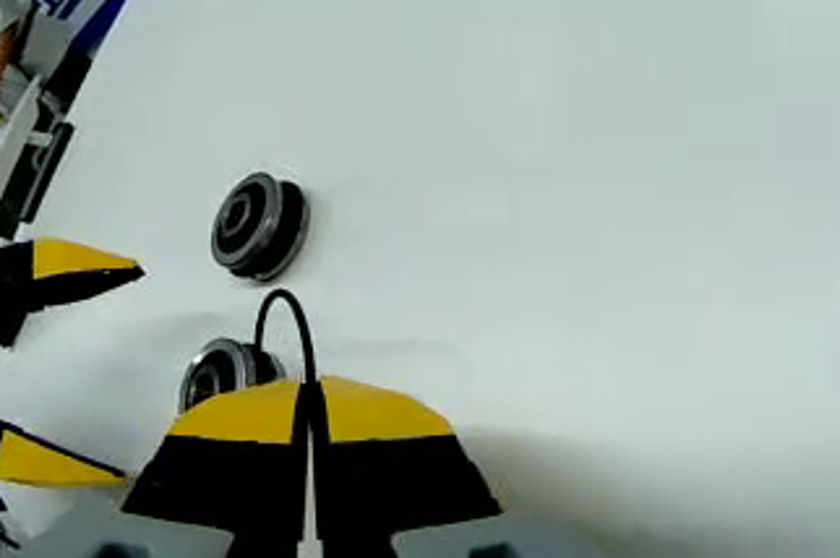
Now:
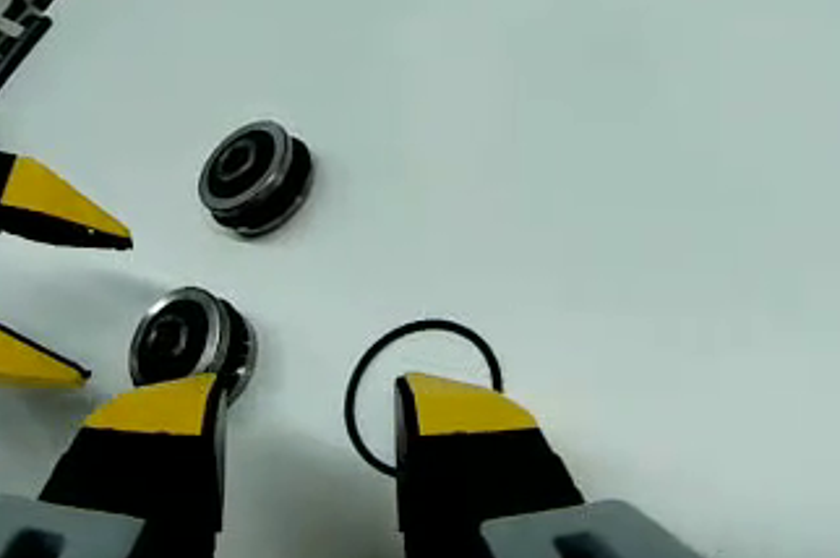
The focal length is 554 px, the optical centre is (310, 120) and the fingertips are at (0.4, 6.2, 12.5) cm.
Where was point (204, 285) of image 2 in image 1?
[229, 334]
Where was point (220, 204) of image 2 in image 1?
[229, 258]
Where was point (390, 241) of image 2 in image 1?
[381, 258]
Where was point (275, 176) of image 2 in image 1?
[270, 220]
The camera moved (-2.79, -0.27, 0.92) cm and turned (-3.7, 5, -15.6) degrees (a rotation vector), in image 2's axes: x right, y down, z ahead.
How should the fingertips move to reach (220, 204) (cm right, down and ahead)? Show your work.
In image 1: (229, 258)
Lens distortion: small
Without the rotation = (229, 258) rotated by (3.7, -5, 15.6) degrees = (151, 190)
Parallax in x = 151 - 220 = -69 px
Pixels from centre = 151 - 310 = -159 px
Depth = (focal length * move right - pixels from centre * move ahead) / parallax = (554 * (-2.79) - (-159) * 0.92) / (-69) = (-1545.66 - (-146.28)) / (-69) = -1399.38 / (-69) = 20.3 cm
Right of the camera = (x - centre x) * depth / focal length = (220 - 310) * 20.3 / 554 = -3.3 cm
Down from the camera = (y - centre y) * depth / focal length = (204 - 120) * 20.3 / 554 = 3.1 cm
From the fingertips = (right, down, depth) - fingertips = (-3.3, 3.1, 20.3) - (0.4, 6.2, 12.5) = (-3.7, -3.1, 7.8) cm
Between the fingers? no
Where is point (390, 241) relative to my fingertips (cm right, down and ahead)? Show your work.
In image 1: (381, 258)
Lens distortion: small
Without the rotation = (381, 258) rotated by (3.7, -5, 15.6) degrees = (298, 228)
Parallax in x = 298 - 390 = -92 px
Pixels from centre = 298 - 310 = -12 px
Depth = (focal length * move right - pixels from centre * move ahead) / parallax = (554 * (-2.79) - (-12) * 0.92) / (-92) = (-1545.66 - (-11.04)) / (-92) = -1534.62 / (-92) = 16.7 cm
Right of the camera = (x - centre x) * depth / focal length = (390 - 310) * 16.7 / 554 = 2.4 cm
Down from the camera = (y - centre y) * depth / focal length = (241 - 120) * 16.7 / 554 = 3.6 cm
From the fingertips = (right, down, depth) - fingertips = (2.4, 3.6, 16.7) - (0.4, 6.2, 12.5) = (2.0, -2.6, 4.2) cm
Between the fingers? no
